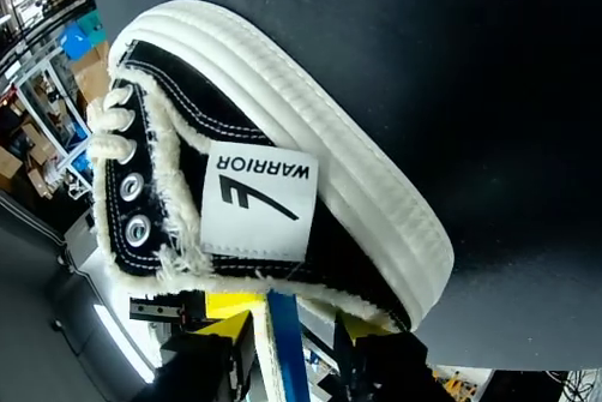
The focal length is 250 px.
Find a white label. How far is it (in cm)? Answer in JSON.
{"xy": [258, 203], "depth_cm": 7.4}
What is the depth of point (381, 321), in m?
0.083
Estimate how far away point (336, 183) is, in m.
0.080
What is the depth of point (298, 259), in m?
0.077
